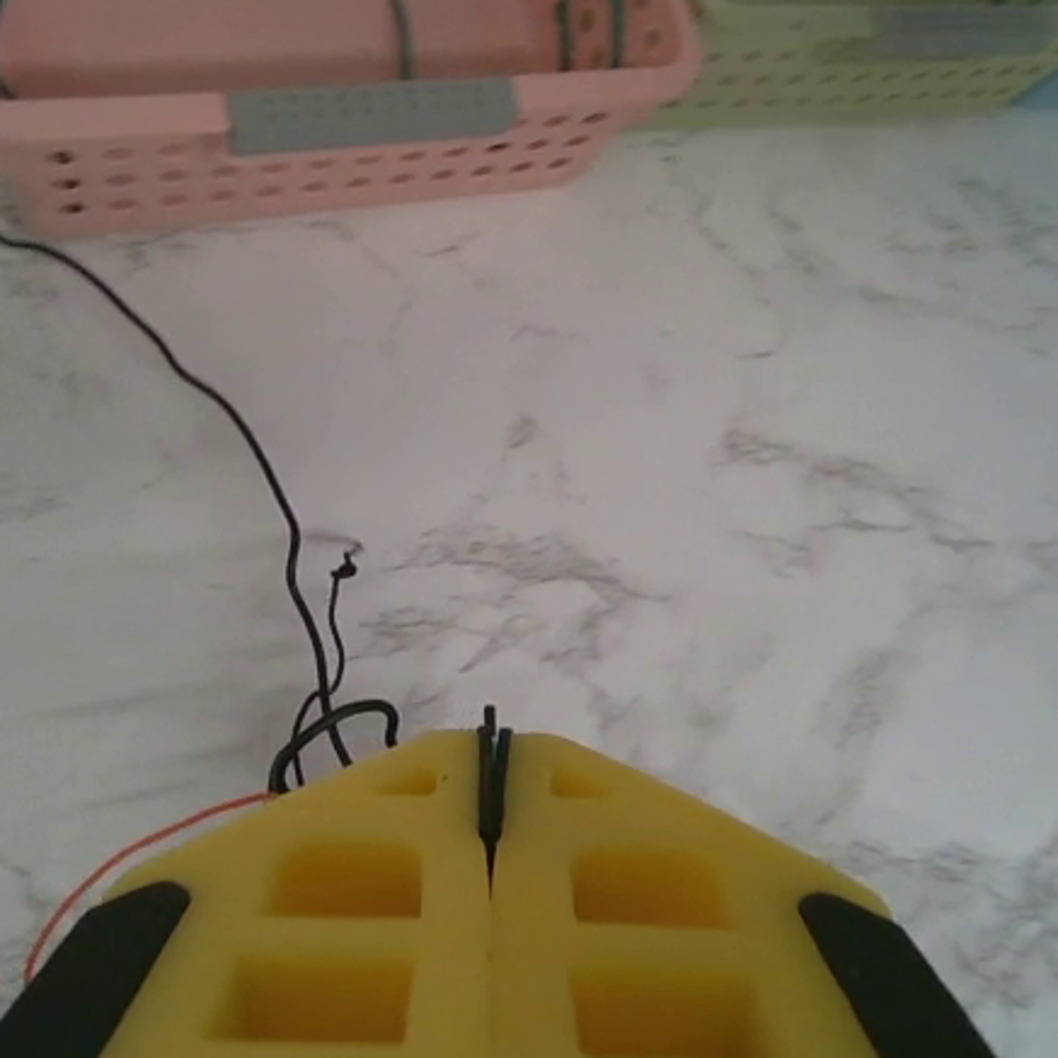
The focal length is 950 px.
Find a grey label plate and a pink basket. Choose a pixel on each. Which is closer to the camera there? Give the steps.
Grey label plate: pixel (422, 110), depth ≈ 25.3 cm
Pink basket: pixel (180, 56), depth ≈ 31.9 cm
Depths: 25.3 < 31.9
Closer to the camera: grey label plate
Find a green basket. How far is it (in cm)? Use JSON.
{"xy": [836, 20], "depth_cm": 30.1}
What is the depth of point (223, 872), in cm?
6.7
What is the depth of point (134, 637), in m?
0.282
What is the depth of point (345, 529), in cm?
30.7
